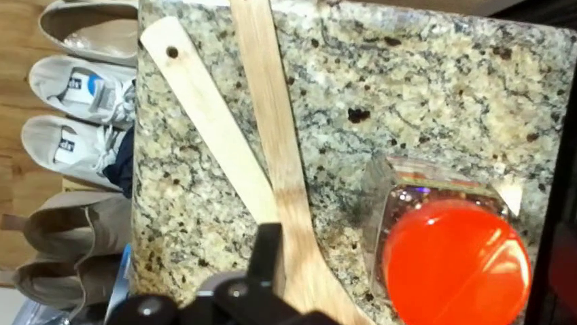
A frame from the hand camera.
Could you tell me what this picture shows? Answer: A black gripper is over a speckled stone countertop holding two wooden utensils and a clear jar with a bright orange-red lid, with several shoes on the wooden floor beside it.
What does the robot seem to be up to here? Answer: It seems to be reaching toward the wooden utensils on the counter, perhaps to pick one up.
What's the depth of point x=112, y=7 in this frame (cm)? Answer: About 71.0 centimetres.
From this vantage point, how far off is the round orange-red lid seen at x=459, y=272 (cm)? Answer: About 18.0 centimetres.
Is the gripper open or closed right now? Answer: Hard to tell from this view
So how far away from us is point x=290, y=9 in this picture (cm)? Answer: About 31.8 centimetres.
